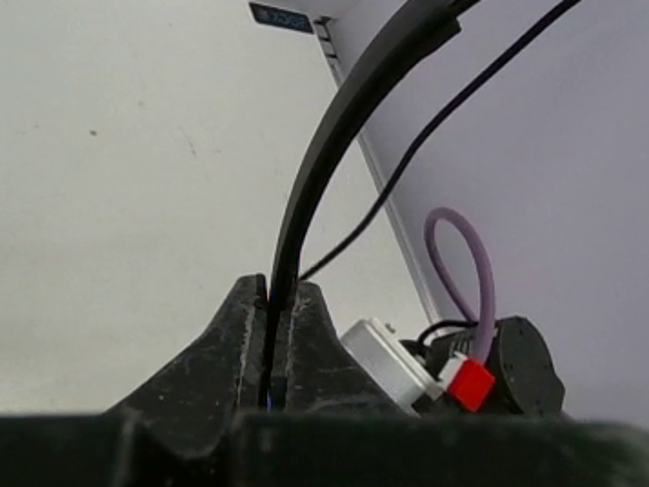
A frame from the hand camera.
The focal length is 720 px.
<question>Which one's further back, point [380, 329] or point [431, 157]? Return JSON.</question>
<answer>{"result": "point [431, 157]"}</answer>
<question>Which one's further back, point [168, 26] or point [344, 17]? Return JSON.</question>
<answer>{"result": "point [344, 17]"}</answer>
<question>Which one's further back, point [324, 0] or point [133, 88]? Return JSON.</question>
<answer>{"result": "point [324, 0]"}</answer>
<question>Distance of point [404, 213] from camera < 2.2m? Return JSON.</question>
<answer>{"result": true}</answer>
